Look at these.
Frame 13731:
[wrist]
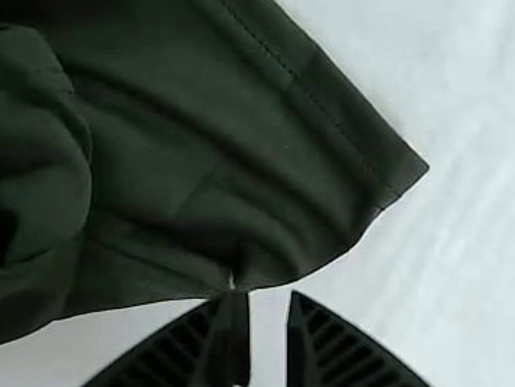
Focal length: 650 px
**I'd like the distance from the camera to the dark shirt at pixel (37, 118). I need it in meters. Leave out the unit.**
0.167

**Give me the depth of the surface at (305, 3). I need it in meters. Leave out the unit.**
0.188

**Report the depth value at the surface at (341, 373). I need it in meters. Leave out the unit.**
0.105

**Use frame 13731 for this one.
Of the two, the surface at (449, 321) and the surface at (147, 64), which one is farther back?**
surface at (449, 321)

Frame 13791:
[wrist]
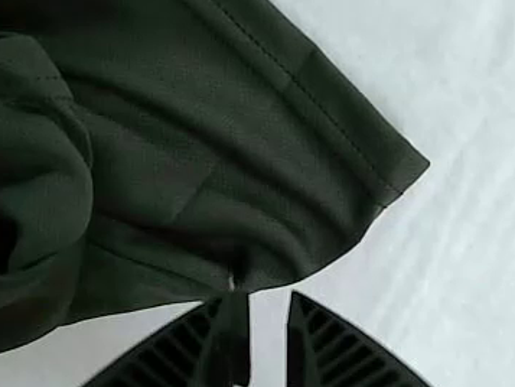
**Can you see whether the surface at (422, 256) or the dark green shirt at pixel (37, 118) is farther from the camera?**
surface at (422, 256)

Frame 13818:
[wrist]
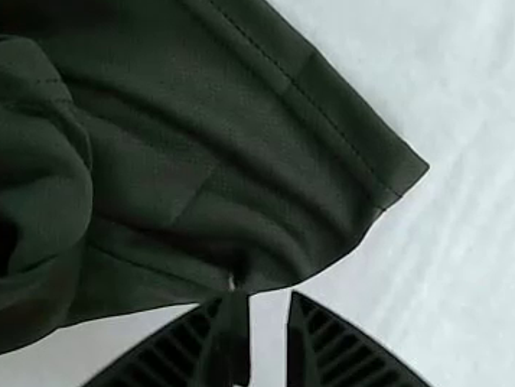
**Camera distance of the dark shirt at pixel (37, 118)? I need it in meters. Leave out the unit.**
0.168

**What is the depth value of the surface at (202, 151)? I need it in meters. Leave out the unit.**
0.192

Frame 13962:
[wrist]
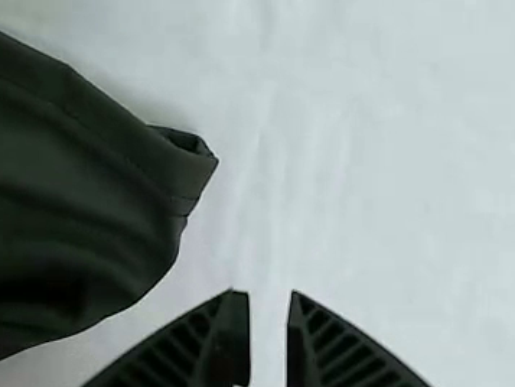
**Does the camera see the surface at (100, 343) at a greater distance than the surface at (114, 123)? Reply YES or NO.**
YES

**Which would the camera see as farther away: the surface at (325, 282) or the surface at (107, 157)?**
surface at (325, 282)

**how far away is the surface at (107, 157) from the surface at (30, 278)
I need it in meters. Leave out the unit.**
0.045

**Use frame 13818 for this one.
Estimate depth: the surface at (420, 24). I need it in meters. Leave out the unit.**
0.189

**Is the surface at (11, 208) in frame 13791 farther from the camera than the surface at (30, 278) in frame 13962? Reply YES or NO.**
NO

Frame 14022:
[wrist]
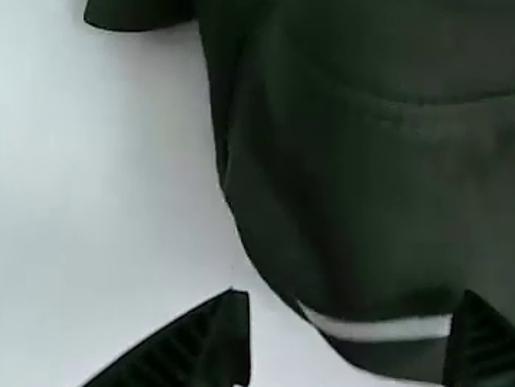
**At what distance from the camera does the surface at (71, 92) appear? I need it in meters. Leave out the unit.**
0.191

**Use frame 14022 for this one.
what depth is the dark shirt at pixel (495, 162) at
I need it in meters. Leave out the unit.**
0.115

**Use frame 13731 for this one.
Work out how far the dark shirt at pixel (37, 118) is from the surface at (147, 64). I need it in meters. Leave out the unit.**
0.035

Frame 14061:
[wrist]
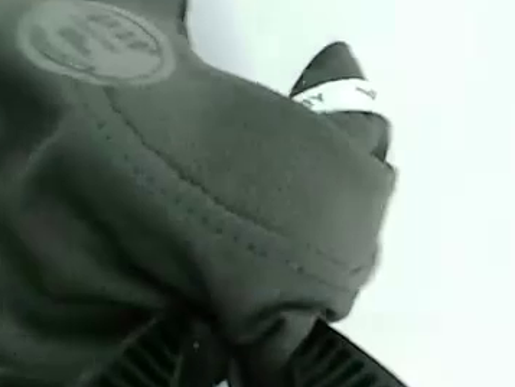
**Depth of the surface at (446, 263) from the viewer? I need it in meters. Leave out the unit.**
0.226

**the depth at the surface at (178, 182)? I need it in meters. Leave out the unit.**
0.107

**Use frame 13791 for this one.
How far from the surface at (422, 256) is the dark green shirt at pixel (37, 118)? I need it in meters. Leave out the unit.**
0.124

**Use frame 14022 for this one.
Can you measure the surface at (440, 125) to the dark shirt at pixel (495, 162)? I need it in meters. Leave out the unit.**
0.015

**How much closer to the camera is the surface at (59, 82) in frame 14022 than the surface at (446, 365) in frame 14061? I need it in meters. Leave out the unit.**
0.043

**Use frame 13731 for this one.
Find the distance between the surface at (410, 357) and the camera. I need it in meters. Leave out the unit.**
0.223

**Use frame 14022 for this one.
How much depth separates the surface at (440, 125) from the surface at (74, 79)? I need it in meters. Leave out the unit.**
0.083

